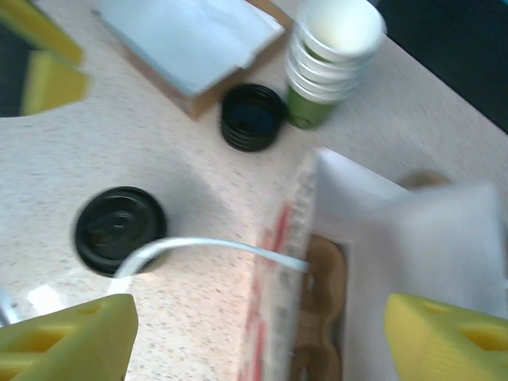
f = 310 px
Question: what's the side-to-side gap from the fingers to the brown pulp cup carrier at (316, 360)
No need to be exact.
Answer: 3 in to the right

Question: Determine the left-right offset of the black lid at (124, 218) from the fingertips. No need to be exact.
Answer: 5 in to the left

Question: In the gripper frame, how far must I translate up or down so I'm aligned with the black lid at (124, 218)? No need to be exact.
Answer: 3 in down

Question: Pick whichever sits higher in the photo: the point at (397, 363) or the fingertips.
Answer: the fingertips

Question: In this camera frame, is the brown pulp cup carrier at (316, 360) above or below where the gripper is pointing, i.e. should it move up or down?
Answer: down

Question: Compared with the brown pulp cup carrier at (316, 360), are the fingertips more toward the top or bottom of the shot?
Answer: top

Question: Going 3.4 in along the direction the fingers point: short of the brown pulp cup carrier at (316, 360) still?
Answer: yes

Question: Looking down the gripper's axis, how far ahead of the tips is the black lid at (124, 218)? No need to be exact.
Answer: 7 in

